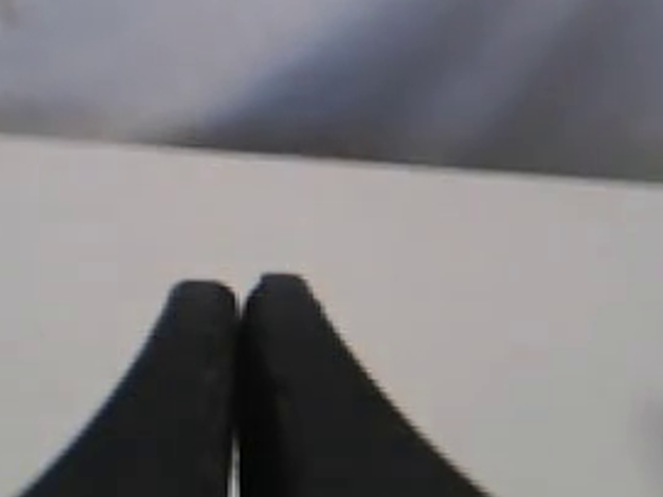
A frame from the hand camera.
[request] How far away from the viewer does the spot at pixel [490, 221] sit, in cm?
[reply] 68.2 centimetres
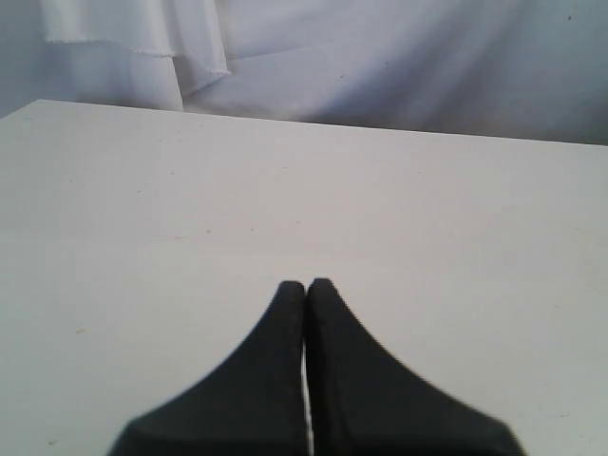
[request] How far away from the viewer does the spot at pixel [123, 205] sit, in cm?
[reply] 50.5 centimetres
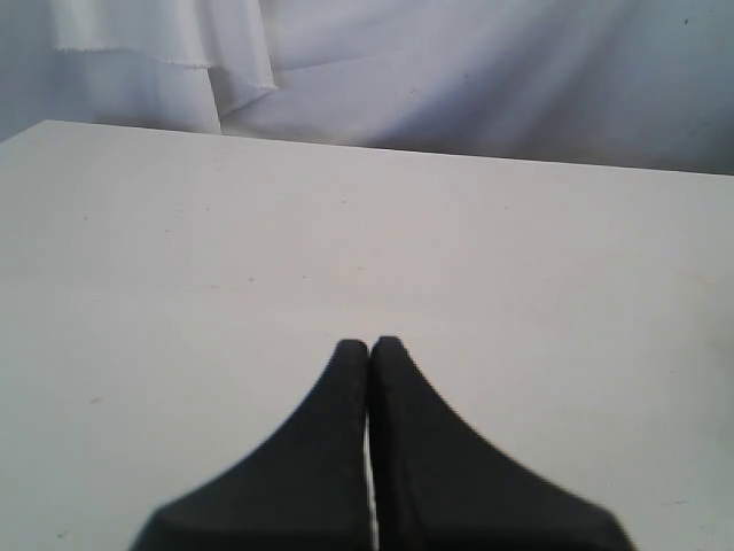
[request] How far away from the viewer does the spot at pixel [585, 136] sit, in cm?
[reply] 84.3 centimetres
